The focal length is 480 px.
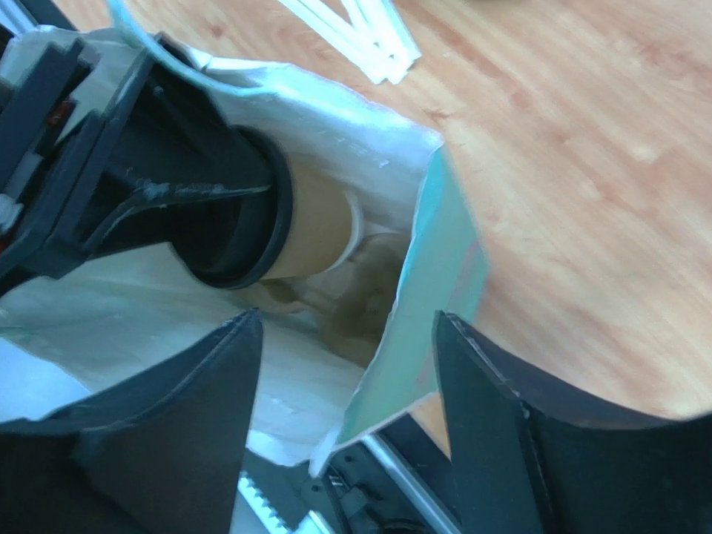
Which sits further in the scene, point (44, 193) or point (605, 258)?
point (605, 258)

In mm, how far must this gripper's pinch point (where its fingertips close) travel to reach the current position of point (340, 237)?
156

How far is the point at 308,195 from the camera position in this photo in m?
0.259

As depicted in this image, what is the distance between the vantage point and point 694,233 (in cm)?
38.4

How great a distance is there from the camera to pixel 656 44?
1.334 feet

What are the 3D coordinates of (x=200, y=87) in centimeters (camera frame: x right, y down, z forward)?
(-6.5, -7.5, 19.8)

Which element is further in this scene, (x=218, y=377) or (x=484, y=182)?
(x=484, y=182)

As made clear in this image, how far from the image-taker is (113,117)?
0.155 m

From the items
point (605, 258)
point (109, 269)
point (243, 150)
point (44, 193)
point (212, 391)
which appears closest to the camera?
point (212, 391)

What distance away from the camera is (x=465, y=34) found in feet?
1.468

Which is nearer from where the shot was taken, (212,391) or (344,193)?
(212,391)

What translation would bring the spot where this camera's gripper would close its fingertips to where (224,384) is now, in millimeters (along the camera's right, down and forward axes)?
(-26, 9, -46)

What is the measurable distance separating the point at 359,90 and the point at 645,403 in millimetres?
371

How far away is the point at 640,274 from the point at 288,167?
30.9cm

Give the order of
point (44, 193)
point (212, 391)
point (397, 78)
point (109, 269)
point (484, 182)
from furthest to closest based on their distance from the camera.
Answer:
point (397, 78)
point (484, 182)
point (109, 269)
point (44, 193)
point (212, 391)

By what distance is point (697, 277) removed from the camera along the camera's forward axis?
38.0cm

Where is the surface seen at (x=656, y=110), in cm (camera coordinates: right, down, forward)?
(25.2, -13.2, 40.1)

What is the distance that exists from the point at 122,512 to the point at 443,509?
40.2cm

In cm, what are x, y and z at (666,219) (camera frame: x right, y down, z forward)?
(25.3, -3.9, 39.0)

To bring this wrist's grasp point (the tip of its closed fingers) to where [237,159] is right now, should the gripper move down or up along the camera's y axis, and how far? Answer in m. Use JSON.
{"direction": "up", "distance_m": 0.066}

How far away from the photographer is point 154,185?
0.572ft

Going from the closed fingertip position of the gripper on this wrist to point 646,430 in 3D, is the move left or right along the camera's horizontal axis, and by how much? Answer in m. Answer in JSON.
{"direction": "right", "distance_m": 0.029}

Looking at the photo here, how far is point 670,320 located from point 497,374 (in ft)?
1.203

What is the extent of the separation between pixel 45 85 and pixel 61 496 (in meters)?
0.156

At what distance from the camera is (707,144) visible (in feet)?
1.276

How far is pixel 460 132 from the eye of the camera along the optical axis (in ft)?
1.439

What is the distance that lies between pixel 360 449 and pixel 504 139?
304 mm
